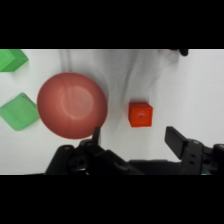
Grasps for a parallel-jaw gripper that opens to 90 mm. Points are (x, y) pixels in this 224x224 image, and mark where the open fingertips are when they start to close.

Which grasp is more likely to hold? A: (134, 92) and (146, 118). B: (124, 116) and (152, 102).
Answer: B

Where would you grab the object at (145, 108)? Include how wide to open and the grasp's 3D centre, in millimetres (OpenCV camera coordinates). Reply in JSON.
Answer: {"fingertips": [[124, 116], [153, 113]], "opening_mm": 83, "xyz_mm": [77, 5, 350]}

